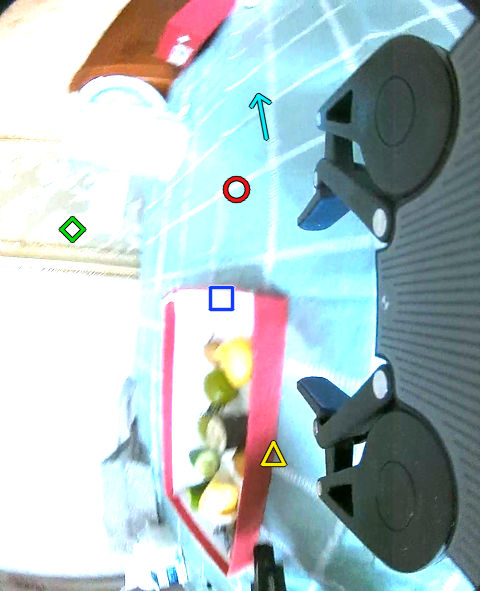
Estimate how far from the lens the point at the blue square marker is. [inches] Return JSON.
{"result_in": 11.6}
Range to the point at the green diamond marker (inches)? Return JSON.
{"result_in": 24.5}
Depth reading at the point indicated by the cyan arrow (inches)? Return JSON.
{"result_in": 10.3}
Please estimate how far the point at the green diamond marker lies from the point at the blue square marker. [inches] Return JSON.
{"result_in": 22.2}
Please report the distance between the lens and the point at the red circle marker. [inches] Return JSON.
{"result_in": 11.5}
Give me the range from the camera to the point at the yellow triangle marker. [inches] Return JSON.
{"result_in": 8.2}
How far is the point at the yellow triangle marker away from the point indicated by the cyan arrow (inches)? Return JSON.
{"result_in": 15.0}
